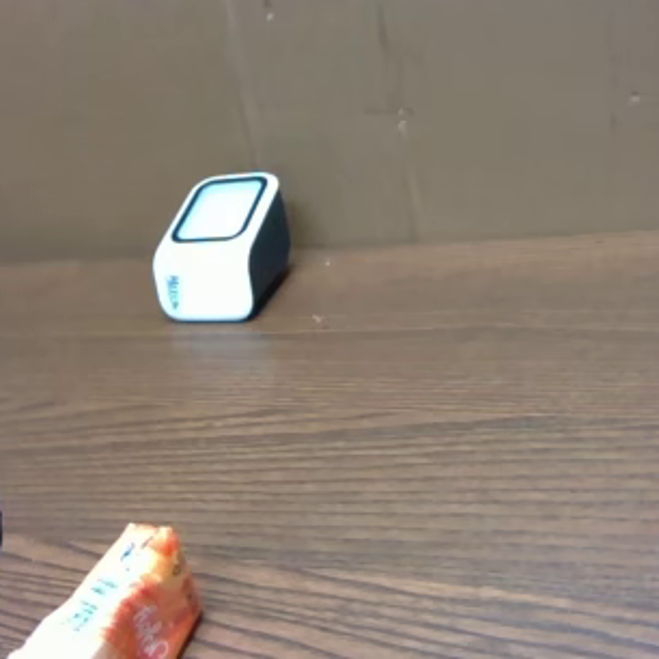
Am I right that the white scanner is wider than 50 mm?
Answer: Yep.
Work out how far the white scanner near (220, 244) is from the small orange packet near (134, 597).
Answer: 328 mm or so.
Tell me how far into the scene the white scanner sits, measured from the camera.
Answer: The depth is 563 mm.
